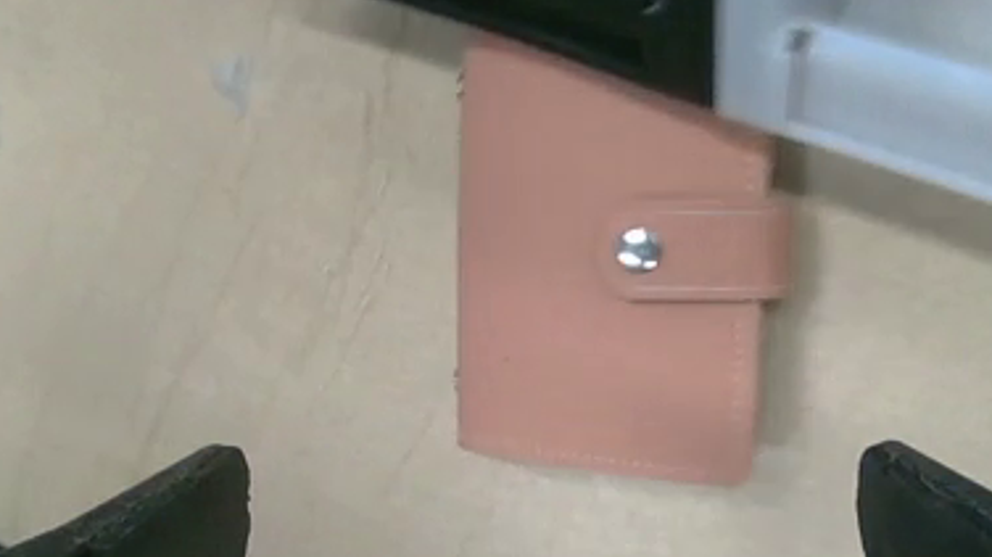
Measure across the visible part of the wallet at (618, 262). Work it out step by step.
Real span ≈ 7.9 cm
Edge pixels: (459, 250), (787, 275)
Span in pixels = √((787 − 459)² + (275 − 250)²) = 329 px
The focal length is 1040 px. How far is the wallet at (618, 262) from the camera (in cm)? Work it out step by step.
Distance = focal length × real span / span in pixels = 1040 × 7.9 / 329 = 25.0 cm
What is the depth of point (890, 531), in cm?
13.7
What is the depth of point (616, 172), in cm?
23.1
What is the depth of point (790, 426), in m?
0.246
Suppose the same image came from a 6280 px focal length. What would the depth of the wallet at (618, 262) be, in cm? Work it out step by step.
Distance = focal length × real span / span in pixels = 6280 × 7.9 / 329 = 150.8 cm
